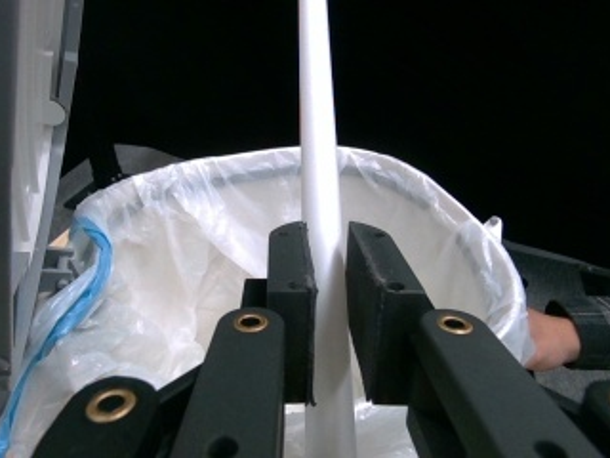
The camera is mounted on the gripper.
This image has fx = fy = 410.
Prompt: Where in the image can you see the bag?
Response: [201, 229]

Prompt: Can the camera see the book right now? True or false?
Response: false

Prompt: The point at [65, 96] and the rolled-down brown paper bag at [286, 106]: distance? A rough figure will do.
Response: I don't see any rolled-down brown paper bag in this image.

